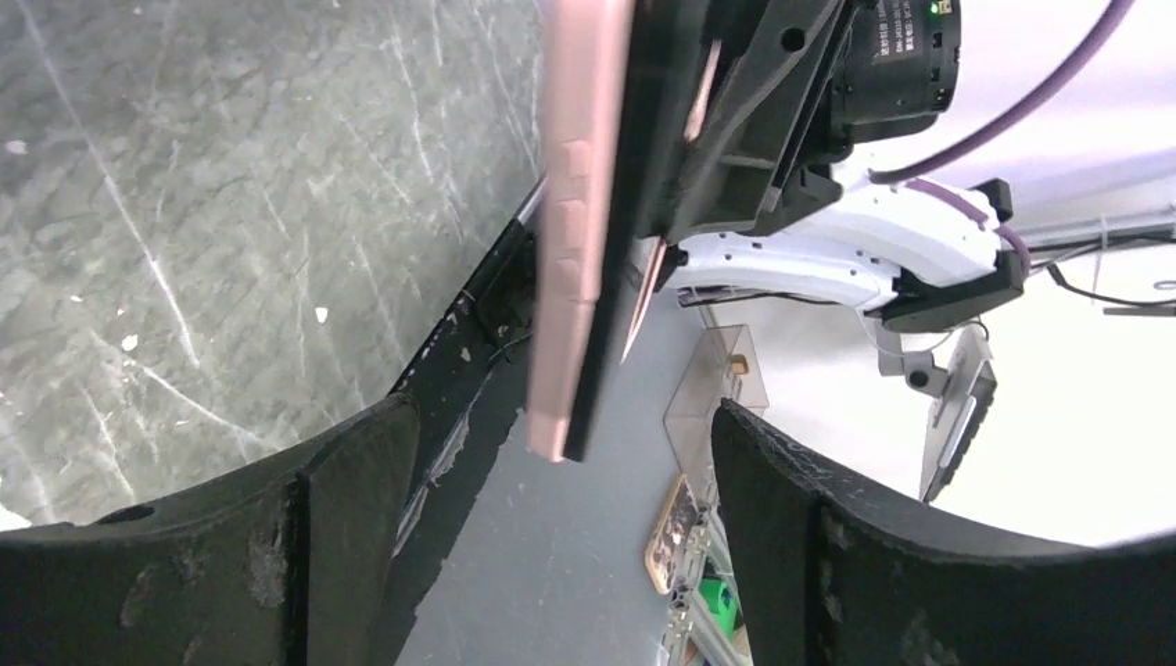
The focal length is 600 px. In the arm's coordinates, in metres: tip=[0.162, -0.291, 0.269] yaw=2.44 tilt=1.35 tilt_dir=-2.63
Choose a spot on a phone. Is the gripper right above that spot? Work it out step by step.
Phone: pixel (626, 58)
Spot straight below the gripper: (560, 407)
Gap right in the image ≈ -0.051 m (measured in the arm's xy plane; from this camera angle, the point appears right of the landing spot)
Gap up in the image ≈ 0.045 m
Image right, in the arm's axes = (cos(yaw), sin(yaw)) = (cos(2.44), sin(2.44)) = (-0.764, 0.645)
Image up, in the arm's axes = (-sin(yaw), cos(yaw)) = (-0.645, -0.764)
Move = gap right · image right + gap up · image up = -0.051 · (-0.764, 0.645) + 0.045 · (-0.645, -0.764) = (0.010, -0.067) m
Goal = tip + move = (0.162, -0.291) + (0.010, -0.067) = (0.172, -0.358) m
Length of the move = √(0.010² + (-0.067)²) = 0.068 m
Lined up (within 0.02 m)? 0.068 ≥ 0.02, so no
